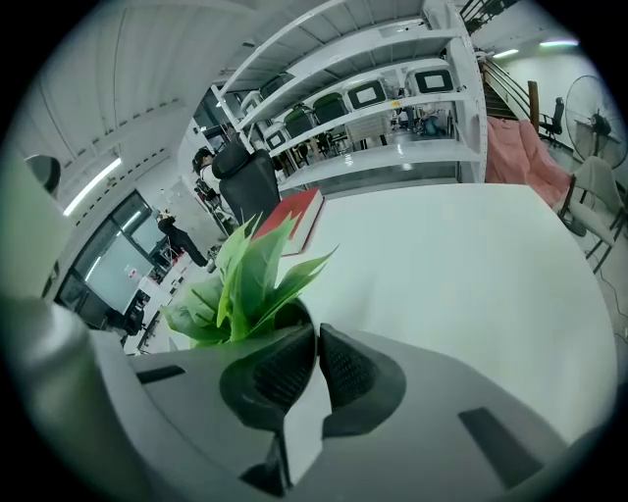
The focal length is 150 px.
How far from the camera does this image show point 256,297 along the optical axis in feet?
0.369

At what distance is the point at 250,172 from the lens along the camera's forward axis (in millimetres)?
694

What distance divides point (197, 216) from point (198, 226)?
27.2 cm

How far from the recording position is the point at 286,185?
60.30 inches

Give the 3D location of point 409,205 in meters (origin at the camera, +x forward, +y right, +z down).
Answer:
(0.303, 0.217, -0.109)

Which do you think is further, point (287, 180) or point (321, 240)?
point (287, 180)

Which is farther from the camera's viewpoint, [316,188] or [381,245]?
[316,188]

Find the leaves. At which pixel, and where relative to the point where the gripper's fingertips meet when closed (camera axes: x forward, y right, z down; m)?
[245,278], offset (0.005, -0.050, -0.031)

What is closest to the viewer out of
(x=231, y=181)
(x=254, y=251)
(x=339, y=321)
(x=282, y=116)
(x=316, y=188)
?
(x=254, y=251)

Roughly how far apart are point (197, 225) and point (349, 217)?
13.510 ft

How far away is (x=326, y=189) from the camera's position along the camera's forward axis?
6.802 feet

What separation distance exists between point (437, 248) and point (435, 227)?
2.07 inches

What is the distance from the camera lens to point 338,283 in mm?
249

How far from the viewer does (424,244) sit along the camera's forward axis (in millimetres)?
225

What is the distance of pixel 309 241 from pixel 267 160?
52.8cm

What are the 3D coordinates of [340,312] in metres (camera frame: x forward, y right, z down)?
(0.213, 0.035, 0.092)

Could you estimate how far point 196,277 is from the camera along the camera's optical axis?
238.4 centimetres

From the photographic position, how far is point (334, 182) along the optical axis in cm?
195.5
